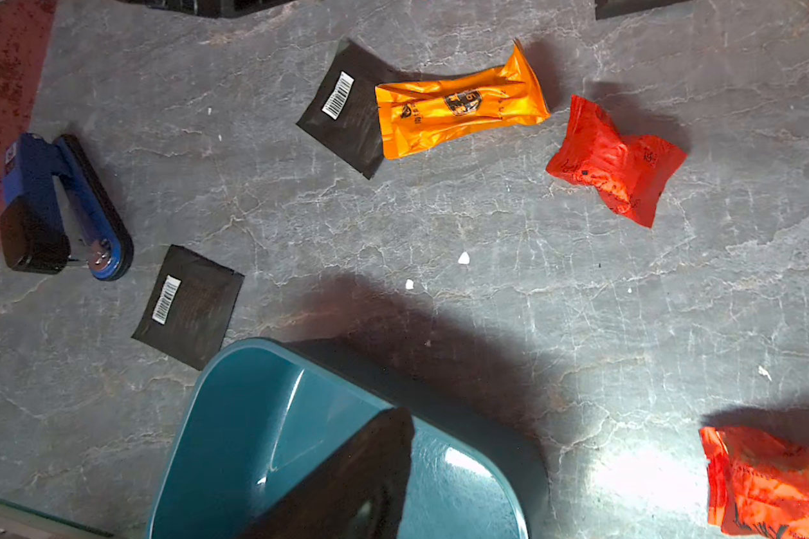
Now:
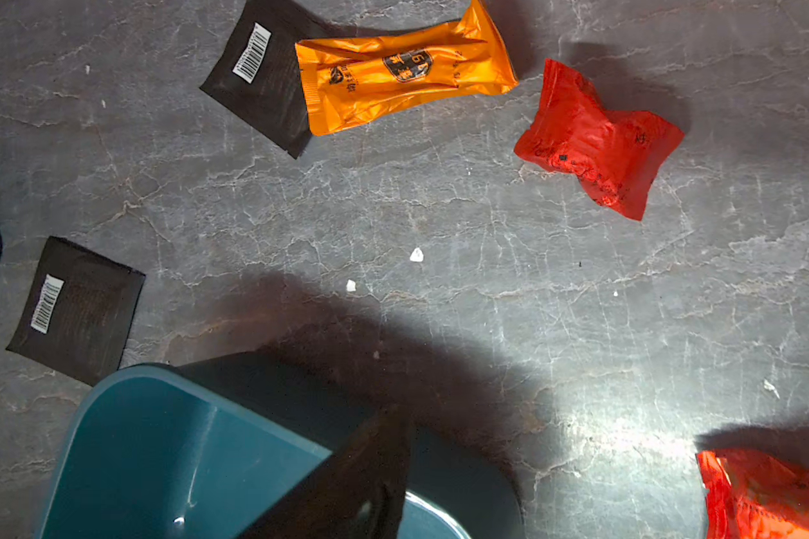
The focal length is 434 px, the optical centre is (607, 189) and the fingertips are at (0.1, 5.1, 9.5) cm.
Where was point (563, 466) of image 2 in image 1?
[584, 442]
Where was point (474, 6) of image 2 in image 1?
[515, 55]
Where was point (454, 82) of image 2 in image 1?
[499, 115]
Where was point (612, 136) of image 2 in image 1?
[624, 154]
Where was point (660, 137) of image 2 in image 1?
[666, 157]
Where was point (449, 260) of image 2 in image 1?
[490, 262]
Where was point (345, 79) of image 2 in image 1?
[413, 114]
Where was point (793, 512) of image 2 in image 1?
[778, 471]
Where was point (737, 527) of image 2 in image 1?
[732, 489]
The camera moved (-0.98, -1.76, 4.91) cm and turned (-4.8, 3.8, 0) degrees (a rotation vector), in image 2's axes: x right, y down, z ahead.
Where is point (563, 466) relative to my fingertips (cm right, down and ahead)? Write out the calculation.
Match in image 1: (584, 442)
Lens distortion: small
Corrected for the turn = (584, 442) rotated by (4.8, -3.8, 0) degrees = (557, 397)
Disparity in y = 397 - 466 = -69 px
Pixels from centre = 397 - 189 = 208 px
Depth = (focal length * move down - pixels from centre * move ahead) / disparity = (434 * (-1.76) - 208 * 4.91) / (-69) = (-763.84 - 1021.28) / (-69) = -1785.12 / (-69) = 25.9 cm
Right of the camera: about -2.6 cm
Down from the camera: about 15.5 cm
Offset = (right, down, depth) - fingertips = (-2.6, 15.5, 25.9) - (0.1, 5.1, 9.5) = (-2.7, 10.4, 16.4) cm
Between the fingers? no
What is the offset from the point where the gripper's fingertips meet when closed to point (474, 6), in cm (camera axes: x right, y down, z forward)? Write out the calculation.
Match in image 1: (515, 55)
Lens distortion: small
Corrected for the turn = (515, 55) rotated by (4.8, -3.8, 0) degrees = (481, 11)
Disparity in x = 481 - 474 = 7 px, too small to triangulate
Depth by eye: about 24.6 cm
Right of the camera: about -7.5 cm
Down from the camera: about -9.6 cm
Offset = (right, down, depth) - fingertips = (-7.5, -9.6, 24.6) - (0.1, 5.1, 9.5) = (-7.6, -14.7, 15.1) cm
Between the fingers? no
